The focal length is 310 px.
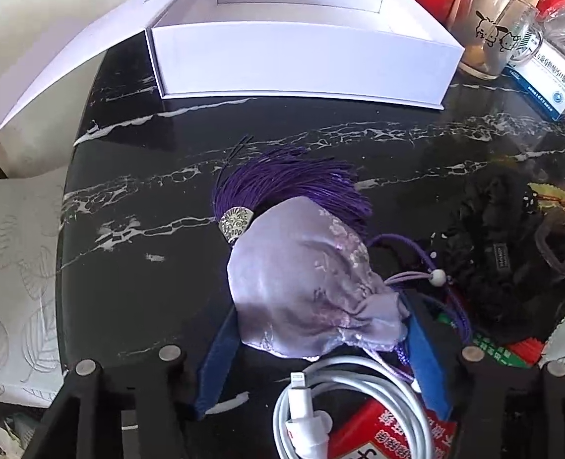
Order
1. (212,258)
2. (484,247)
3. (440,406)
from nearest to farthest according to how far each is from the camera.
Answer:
(440,406) < (484,247) < (212,258)

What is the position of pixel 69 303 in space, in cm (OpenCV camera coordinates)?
(-11.3, 4.0, 12.8)

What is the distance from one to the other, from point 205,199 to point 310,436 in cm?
12.6

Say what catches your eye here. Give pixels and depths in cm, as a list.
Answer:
- open white box (302,59): 18.3 cm
- lilac pouch (307,282): 9.7 cm

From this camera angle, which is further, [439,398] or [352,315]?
[352,315]

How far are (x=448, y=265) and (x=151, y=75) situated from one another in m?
0.264

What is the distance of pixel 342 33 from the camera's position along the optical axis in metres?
0.163

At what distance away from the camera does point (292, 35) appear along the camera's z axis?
166 millimetres

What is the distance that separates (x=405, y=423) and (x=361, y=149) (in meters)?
0.157

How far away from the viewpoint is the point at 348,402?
113 mm

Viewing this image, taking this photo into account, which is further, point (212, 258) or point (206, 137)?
point (206, 137)

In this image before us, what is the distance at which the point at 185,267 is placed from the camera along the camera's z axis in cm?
14.2

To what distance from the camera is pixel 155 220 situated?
154mm

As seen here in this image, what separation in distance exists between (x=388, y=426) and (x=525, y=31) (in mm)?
369

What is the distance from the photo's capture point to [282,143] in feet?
0.606

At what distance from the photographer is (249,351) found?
12.4 centimetres

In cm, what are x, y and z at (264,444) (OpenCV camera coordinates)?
(-1.1, 8.9, 10.3)

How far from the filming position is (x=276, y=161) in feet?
0.566
